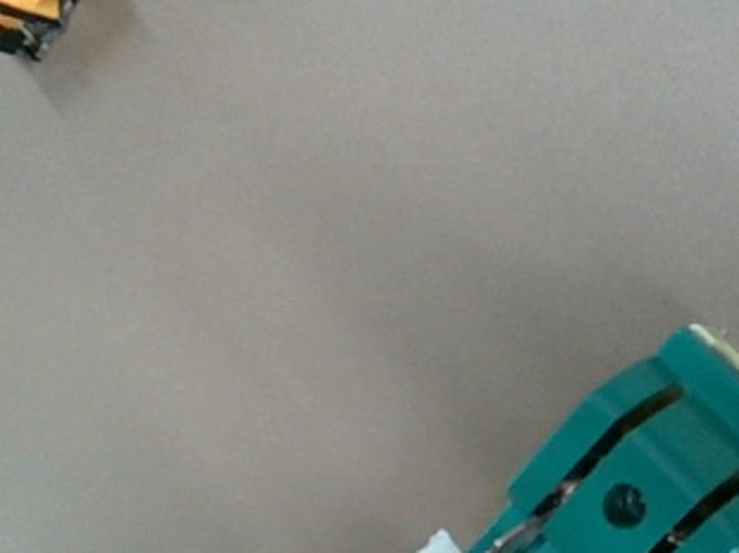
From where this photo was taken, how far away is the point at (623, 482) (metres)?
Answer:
~0.167 metres
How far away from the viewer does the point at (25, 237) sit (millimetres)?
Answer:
~334 millimetres
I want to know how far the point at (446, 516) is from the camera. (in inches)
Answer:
~9.4 inches
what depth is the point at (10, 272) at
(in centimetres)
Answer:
~33.7 centimetres
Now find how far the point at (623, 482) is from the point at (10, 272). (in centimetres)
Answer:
~24.4 centimetres
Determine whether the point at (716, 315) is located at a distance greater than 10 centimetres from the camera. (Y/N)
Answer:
Y
